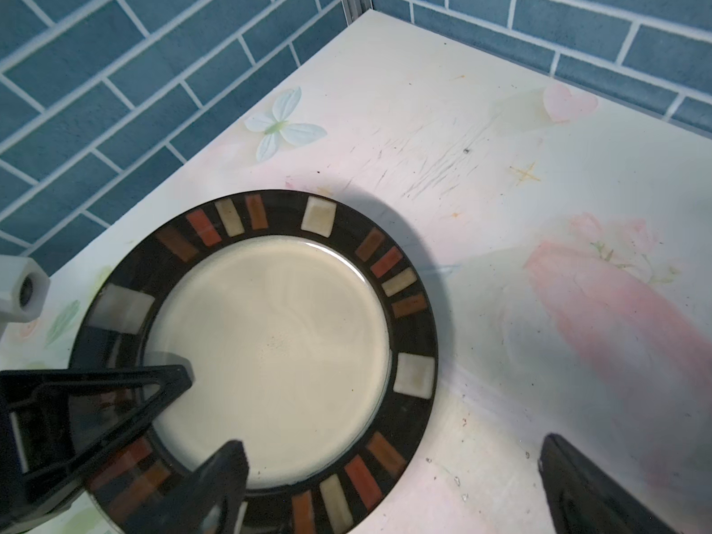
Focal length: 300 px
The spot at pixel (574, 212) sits 0.24 meters from the camera.
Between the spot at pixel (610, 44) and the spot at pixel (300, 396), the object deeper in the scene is the spot at pixel (610, 44).
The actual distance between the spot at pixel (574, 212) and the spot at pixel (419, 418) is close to 0.21 meters.
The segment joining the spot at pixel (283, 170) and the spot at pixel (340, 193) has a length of 0.08 meters.
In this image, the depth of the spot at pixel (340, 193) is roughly 0.32 meters.
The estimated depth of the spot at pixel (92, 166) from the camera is 0.40 meters.
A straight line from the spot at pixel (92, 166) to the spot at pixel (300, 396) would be 0.38 meters long.
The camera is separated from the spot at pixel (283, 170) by 0.36 meters.
